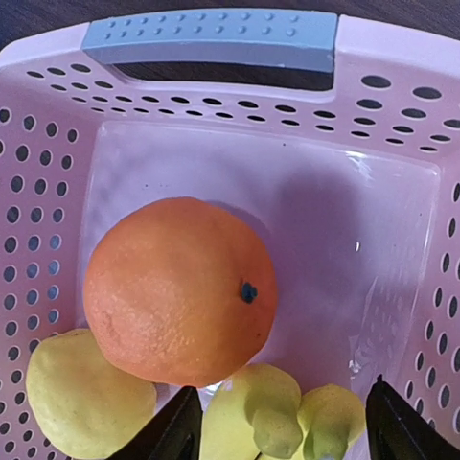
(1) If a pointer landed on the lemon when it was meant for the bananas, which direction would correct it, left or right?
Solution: right
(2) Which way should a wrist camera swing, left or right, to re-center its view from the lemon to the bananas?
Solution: right
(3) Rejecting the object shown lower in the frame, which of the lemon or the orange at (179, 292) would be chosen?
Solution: the orange
